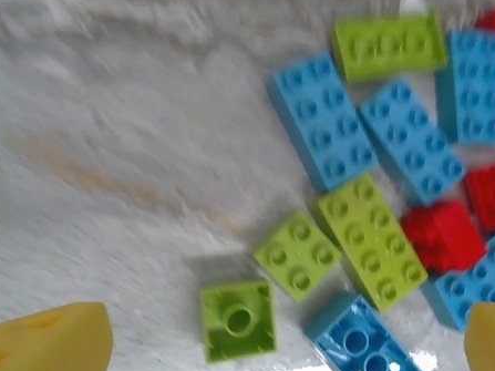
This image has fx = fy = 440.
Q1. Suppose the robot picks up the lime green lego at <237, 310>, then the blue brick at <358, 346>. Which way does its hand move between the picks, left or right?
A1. Right.

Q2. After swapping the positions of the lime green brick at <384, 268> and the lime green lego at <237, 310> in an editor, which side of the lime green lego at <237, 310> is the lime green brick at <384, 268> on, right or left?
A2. Left.

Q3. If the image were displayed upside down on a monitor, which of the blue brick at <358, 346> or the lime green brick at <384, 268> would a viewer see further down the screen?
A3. The lime green brick.

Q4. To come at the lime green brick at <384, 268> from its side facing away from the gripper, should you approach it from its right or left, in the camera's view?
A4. Right.

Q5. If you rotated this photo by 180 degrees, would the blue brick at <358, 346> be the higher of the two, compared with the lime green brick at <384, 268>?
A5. Yes.

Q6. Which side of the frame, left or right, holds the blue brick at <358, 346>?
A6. Right.

